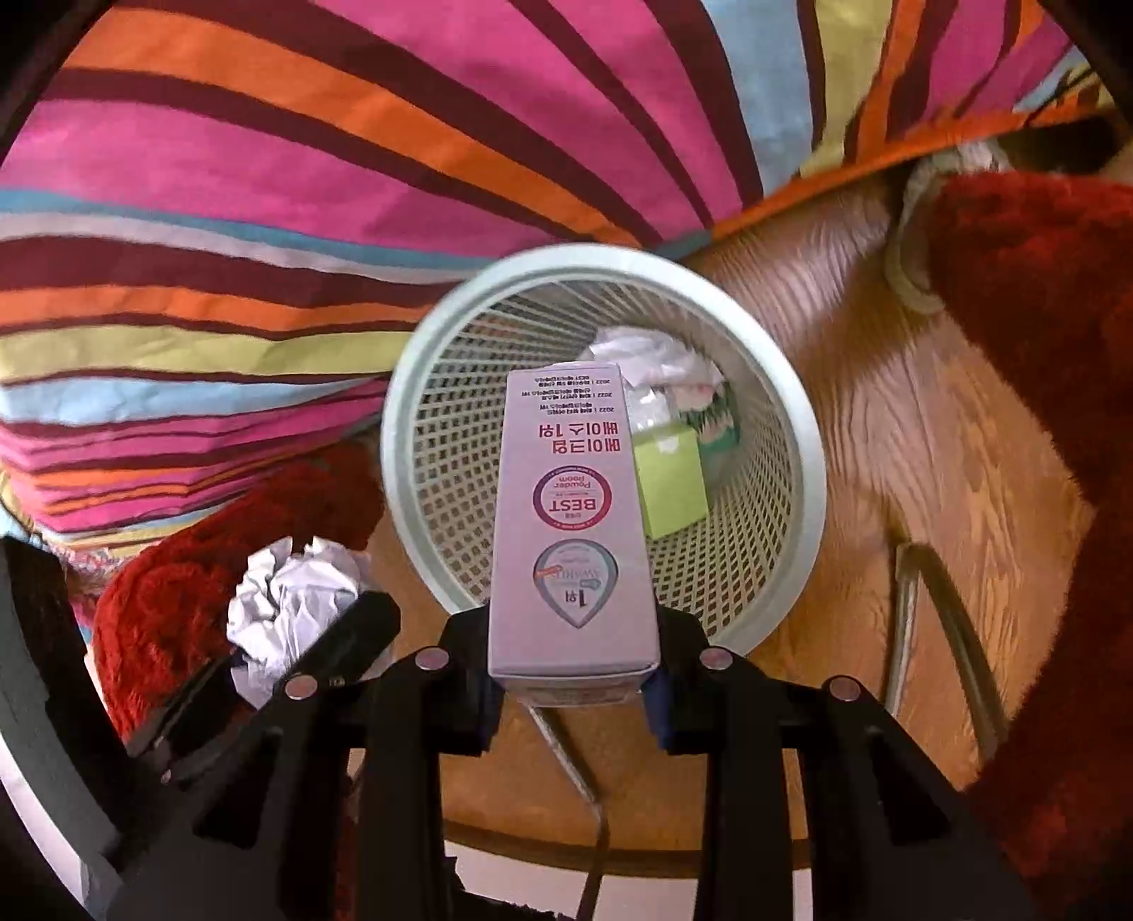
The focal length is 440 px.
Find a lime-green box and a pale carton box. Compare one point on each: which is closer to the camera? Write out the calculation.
Lime-green box: at (668, 489), depth ≈ 34.6 cm
Pale carton box: at (573, 538), depth ≈ 8.7 cm
Comparison: 8.7 < 34.6
Closer: pale carton box
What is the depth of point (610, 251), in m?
0.172
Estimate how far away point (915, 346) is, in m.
0.300
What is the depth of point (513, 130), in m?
0.099
